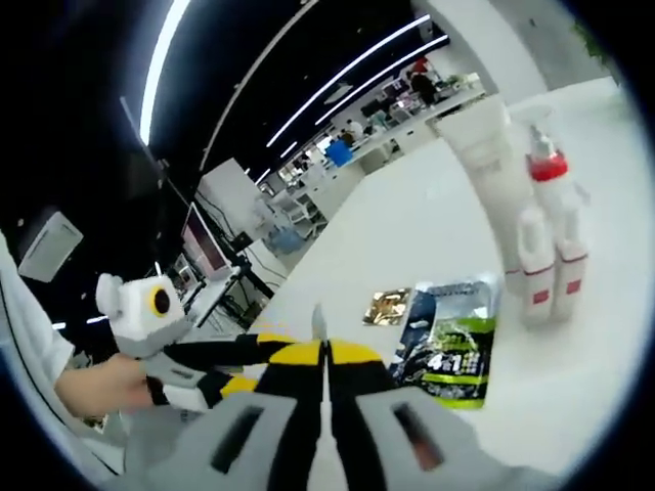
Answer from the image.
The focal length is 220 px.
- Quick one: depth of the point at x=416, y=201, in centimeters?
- About 50 cm
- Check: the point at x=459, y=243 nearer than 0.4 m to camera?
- Yes
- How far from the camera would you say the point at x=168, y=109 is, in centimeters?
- About 174 cm
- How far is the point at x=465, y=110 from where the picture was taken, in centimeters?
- About 10 cm
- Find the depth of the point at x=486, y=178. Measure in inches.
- About 5 in
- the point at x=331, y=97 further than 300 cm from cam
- Yes
